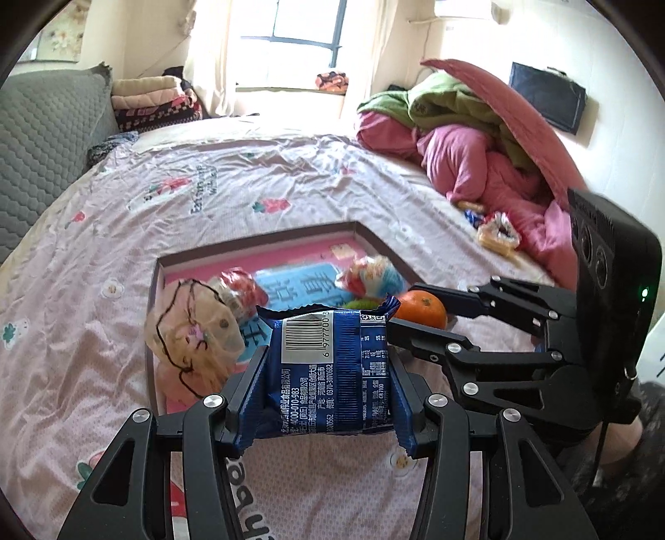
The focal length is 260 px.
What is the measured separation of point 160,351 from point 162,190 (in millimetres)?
458

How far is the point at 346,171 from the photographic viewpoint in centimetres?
63.0

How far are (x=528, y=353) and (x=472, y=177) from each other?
0.638m

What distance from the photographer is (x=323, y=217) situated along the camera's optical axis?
458 mm

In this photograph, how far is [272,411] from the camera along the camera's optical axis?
9.4 cm

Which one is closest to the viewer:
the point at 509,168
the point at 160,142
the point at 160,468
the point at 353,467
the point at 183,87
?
the point at 160,468

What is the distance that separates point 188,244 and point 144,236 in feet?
0.294

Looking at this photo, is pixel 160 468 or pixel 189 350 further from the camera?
pixel 189 350

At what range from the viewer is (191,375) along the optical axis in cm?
18.0

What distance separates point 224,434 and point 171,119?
1.963 meters

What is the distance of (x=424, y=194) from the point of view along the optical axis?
0.643 metres

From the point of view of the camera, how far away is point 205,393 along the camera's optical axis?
173mm

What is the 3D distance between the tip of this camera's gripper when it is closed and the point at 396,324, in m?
0.045

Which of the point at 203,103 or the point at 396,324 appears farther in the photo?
the point at 203,103

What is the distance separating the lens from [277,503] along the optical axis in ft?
0.461

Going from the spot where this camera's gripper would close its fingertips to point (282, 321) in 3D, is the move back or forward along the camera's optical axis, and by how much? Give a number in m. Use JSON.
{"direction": "back", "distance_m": 0.023}

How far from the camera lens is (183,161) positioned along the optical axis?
23.55 inches

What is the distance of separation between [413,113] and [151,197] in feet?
2.912

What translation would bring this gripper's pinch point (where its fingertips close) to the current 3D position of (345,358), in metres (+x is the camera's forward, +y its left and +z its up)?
(-0.030, -0.007, 0.005)

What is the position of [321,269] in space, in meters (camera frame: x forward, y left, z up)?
(0.339, 0.010, 0.020)

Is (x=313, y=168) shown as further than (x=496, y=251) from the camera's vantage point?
Yes

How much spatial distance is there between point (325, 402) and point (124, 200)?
0.605m

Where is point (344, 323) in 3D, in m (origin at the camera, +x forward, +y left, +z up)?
(0.106, -0.007, -0.016)

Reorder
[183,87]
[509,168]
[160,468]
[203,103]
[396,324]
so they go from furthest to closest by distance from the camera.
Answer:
1. [203,103]
2. [183,87]
3. [509,168]
4. [396,324]
5. [160,468]

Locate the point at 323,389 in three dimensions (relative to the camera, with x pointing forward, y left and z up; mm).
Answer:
(96, 2, -41)

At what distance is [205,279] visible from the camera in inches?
11.93

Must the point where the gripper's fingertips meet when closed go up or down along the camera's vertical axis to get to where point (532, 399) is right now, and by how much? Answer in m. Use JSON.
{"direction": "down", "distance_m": 0.019}
